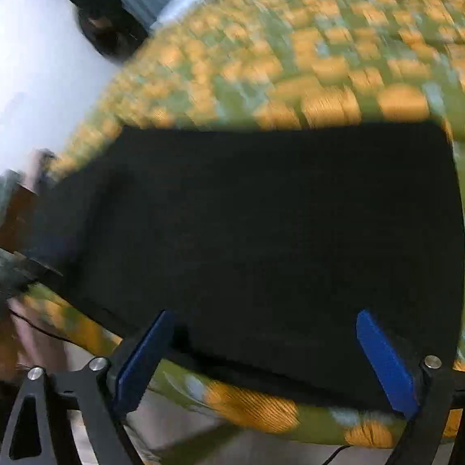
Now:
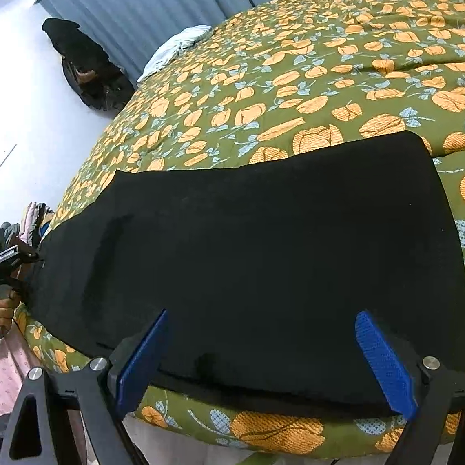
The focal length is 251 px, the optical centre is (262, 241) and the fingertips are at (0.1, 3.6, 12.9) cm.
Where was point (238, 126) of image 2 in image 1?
[247, 78]
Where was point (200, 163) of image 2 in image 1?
[204, 113]
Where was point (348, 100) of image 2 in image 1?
[368, 65]
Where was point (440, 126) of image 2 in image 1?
[464, 110]
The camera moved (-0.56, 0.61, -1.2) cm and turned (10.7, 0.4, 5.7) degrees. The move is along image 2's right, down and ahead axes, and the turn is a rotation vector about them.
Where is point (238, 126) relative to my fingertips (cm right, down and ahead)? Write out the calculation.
Match in image 1: (247, 78)
Lens distortion: too large to triangulate
Depth ≈ 29.5 cm
Right of the camera ≈ -3.1 cm
Down from the camera ≈ -14.7 cm
From the fingertips = (right, down, depth) − fingertips = (-3.1, -14.7, 29.5) − (0.1, 3.6, 12.9) = (-3.2, -18.3, 16.6) cm
Between the fingers? no
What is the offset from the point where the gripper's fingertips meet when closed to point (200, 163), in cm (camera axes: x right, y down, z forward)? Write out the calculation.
Match in image 1: (204, 113)
Lens distortion: too large to triangulate
Depth ≈ 26.6 cm
Right of the camera ≈ -6.9 cm
Down from the camera ≈ -8.7 cm
From the fingertips = (right, down, depth) − fingertips = (-6.9, -8.7, 26.6) − (0.1, 3.6, 12.9) = (-7.0, -12.3, 13.7) cm
Between the fingers? no
